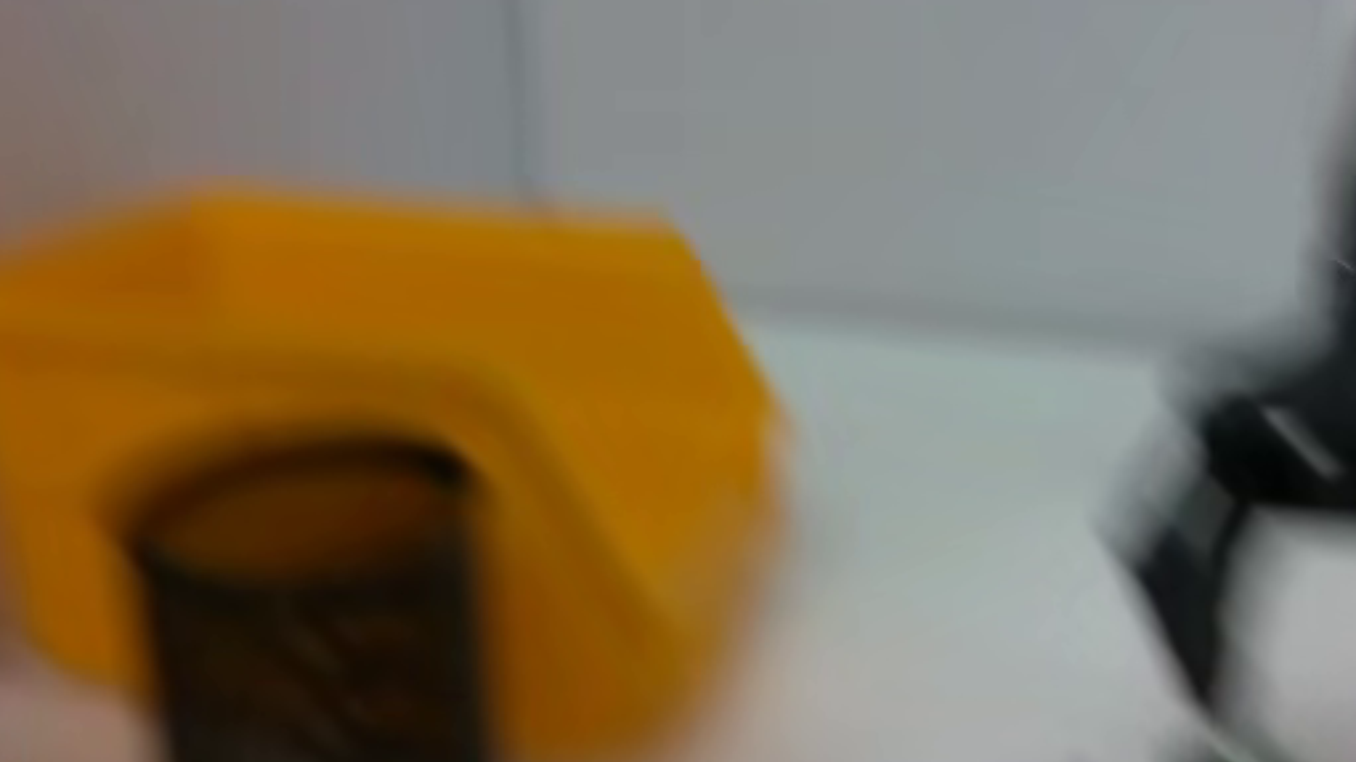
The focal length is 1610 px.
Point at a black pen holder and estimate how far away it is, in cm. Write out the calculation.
Location: (317, 704)
Edge pixels: (157, 710), (482, 684)
Size in the image = sqrt((482 - 157)^2 + (710 - 684)^2) = 326 px
Actual size: about 6.9 cm
Distance = focal length * actual size / size in the image = 1610 * 6.9 / 326 = 34.1 cm
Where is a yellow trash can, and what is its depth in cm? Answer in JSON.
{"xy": [386, 357], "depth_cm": 41.3}
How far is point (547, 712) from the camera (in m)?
0.437
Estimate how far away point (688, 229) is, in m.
0.870
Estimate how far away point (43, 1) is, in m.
0.533
